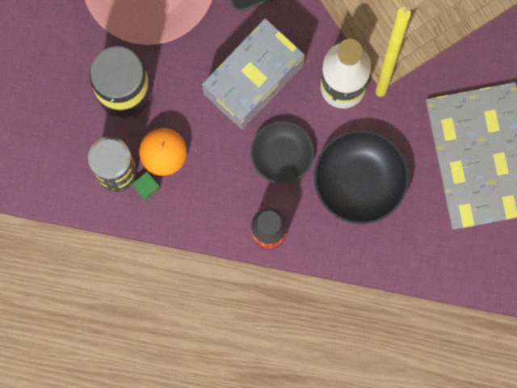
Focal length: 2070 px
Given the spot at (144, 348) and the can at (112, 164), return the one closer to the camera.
can at (112, 164)
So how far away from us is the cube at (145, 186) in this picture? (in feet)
8.9
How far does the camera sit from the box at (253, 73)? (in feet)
8.8
